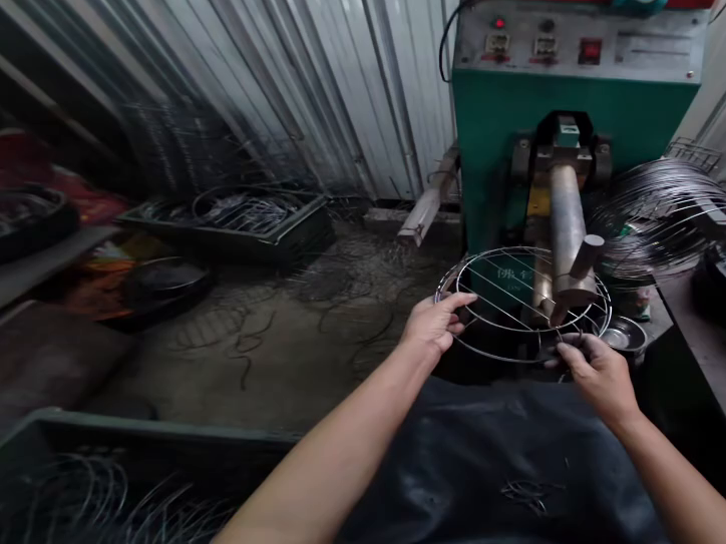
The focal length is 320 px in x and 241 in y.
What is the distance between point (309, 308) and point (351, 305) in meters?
0.168

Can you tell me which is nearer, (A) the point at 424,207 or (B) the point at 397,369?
(B) the point at 397,369

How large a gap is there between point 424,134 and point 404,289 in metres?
0.779

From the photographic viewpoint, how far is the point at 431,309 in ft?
1.301

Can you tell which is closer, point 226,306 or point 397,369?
point 397,369

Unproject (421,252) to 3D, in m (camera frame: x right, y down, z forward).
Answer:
(0.224, -0.106, 1.362)

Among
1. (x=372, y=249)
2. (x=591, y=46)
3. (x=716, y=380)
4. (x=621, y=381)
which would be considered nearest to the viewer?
(x=621, y=381)

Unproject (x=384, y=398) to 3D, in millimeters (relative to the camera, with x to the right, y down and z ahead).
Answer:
(22, 162, 340)

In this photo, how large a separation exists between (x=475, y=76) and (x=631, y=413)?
0.586 m

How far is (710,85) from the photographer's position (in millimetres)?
592

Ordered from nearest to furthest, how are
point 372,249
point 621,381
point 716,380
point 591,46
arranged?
point 621,381 → point 591,46 → point 716,380 → point 372,249

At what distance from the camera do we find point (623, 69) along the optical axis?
313mm

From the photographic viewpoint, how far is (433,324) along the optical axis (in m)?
0.378

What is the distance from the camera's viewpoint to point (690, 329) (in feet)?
1.510

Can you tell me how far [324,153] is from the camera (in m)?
1.445

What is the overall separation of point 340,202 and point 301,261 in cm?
36.3

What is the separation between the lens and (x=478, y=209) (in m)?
0.618

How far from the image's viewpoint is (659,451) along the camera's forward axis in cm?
22.7

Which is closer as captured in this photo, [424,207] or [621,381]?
[621,381]

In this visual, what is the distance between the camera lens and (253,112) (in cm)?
136.8

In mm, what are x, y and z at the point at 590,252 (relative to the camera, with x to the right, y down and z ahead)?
(170, -18, 208)

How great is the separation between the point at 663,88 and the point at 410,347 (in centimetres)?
57.0

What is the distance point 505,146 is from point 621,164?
8.06 inches
